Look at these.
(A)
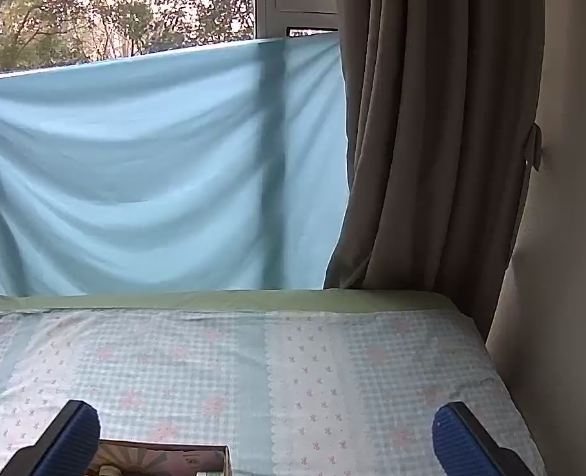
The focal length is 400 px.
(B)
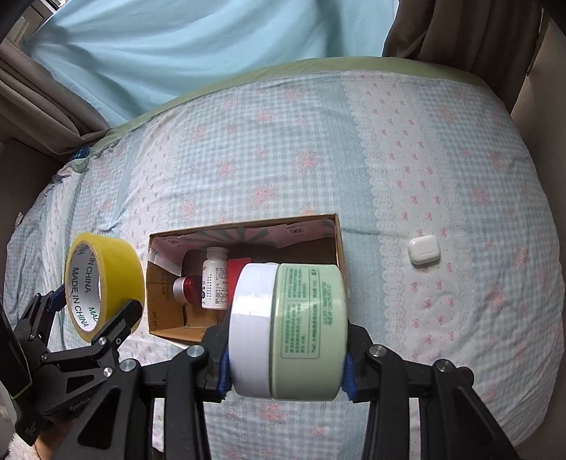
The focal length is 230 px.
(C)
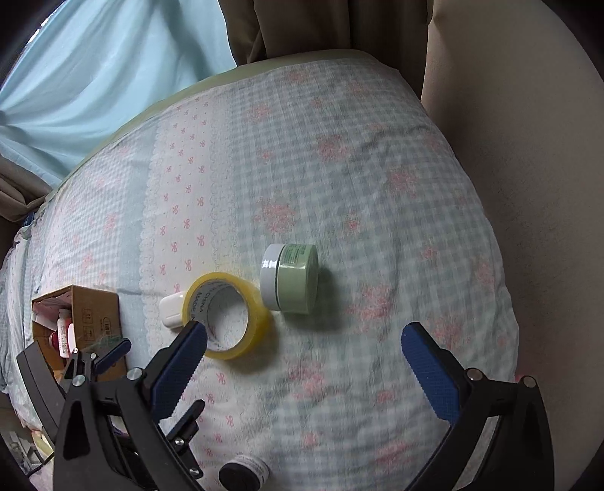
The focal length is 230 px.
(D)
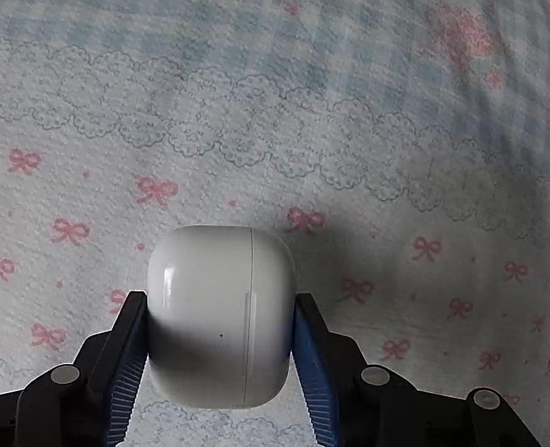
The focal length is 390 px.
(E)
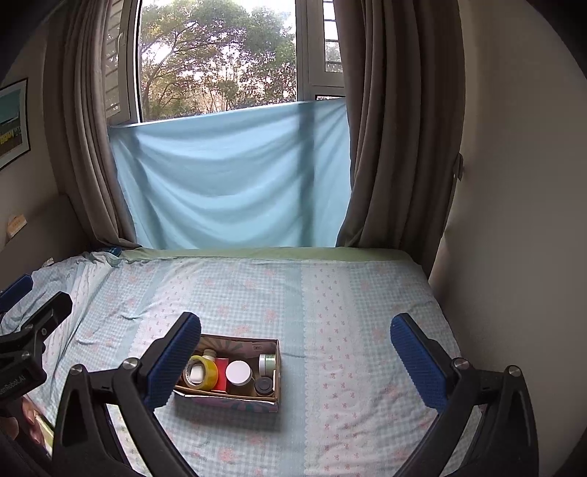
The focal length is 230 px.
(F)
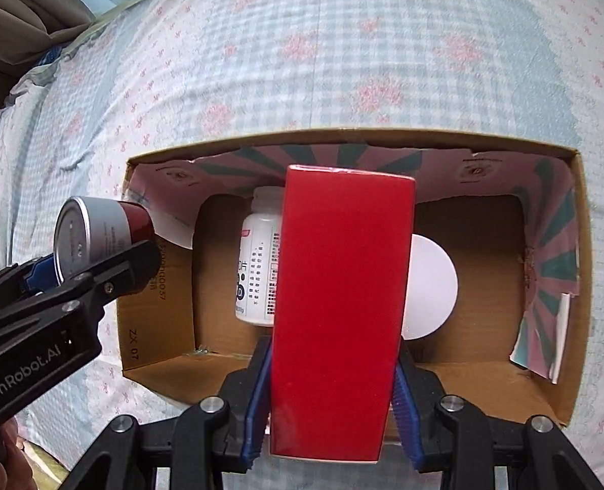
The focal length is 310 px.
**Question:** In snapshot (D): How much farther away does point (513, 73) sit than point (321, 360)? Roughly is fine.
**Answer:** 89 mm

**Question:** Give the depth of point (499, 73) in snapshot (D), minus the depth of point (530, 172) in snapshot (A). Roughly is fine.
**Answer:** -668 mm

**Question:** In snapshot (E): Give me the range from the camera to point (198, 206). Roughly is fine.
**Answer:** 1124 mm

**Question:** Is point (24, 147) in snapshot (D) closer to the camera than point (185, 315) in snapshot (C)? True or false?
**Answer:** True

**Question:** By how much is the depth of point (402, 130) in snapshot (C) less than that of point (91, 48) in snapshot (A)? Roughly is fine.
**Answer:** 619 mm

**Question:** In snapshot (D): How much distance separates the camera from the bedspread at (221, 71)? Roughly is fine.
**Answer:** 151 mm

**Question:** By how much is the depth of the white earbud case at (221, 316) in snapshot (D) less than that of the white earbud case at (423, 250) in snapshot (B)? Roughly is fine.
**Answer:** 234 mm

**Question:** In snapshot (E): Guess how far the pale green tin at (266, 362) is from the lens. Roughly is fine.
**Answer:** 530 mm

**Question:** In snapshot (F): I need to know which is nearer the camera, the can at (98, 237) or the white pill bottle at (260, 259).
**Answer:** The can

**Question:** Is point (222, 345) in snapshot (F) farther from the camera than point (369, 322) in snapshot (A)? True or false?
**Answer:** False

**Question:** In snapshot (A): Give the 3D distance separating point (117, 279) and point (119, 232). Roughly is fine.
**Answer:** 177 mm

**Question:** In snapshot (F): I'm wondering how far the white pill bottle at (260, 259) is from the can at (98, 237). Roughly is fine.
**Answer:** 120 mm

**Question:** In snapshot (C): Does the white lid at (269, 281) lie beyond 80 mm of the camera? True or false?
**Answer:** True

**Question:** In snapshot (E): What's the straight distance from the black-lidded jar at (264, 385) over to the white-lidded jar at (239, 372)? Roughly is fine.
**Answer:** 77 mm

